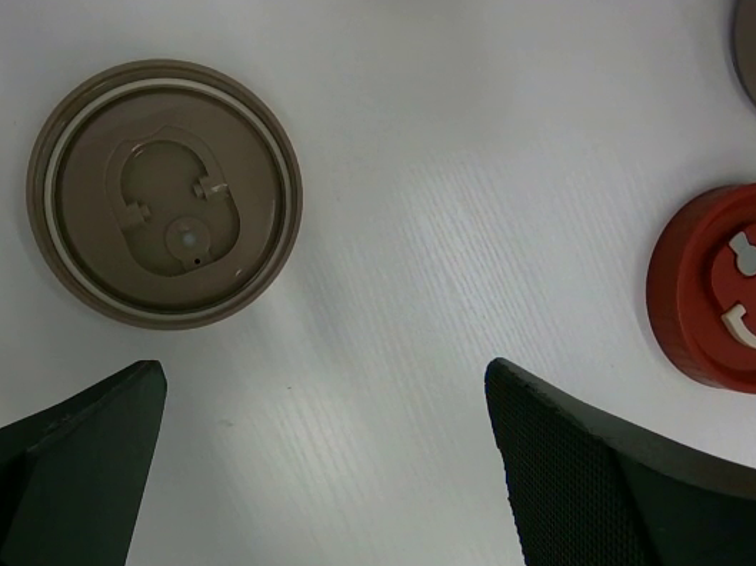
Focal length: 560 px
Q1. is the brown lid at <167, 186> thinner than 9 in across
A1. yes

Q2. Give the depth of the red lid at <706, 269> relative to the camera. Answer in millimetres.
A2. 291 mm

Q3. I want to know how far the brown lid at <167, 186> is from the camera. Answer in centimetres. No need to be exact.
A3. 25 cm

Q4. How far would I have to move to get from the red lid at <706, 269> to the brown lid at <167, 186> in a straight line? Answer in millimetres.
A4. 278 mm

